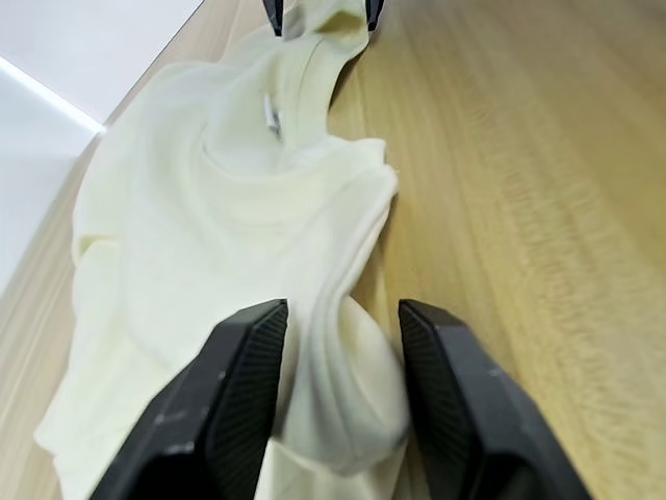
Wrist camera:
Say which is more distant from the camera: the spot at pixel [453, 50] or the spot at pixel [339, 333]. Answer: The spot at pixel [453, 50].
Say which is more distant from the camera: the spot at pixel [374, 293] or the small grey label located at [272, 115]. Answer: The small grey label located at [272, 115].
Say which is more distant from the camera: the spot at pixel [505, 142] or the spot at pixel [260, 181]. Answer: The spot at pixel [260, 181].
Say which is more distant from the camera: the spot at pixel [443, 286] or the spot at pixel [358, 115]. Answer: The spot at pixel [358, 115].
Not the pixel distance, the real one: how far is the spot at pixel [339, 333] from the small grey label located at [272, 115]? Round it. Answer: About 16 cm.
